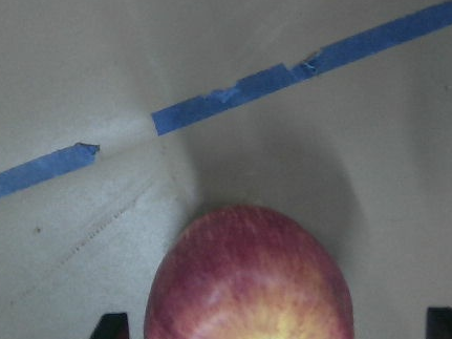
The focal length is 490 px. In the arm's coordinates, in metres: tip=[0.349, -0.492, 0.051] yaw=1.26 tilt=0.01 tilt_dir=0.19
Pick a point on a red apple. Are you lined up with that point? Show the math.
Red apple: pixel (249, 315)
Where the gripper would land: (274, 320)
Error right in the image ≈ -0.009 m
Error up in the image ≈ 0.008 m
Image right, in the arm's axes = (cos(yaw), sin(yaw)) = (cos(1.26), sin(1.26)) = (0.306, 0.952)
Image up, in the arm's axes = (-sin(yaw), cos(yaw)) = (-0.952, 0.306)
Move = error right · image right + error up · image up = -0.009 · (0.306, 0.952) + 0.008 · (-0.952, 0.306) = (-0.010, -0.006) m
Goal = tip + move = (0.349, -0.492) + (-0.010, -0.006) = (0.339, -0.498) m
Length of the move = √((-0.010)² + (-0.006)²) = 0.012 m
Lined up (within 0.02 m)? 0.012 < 0.02, so yes
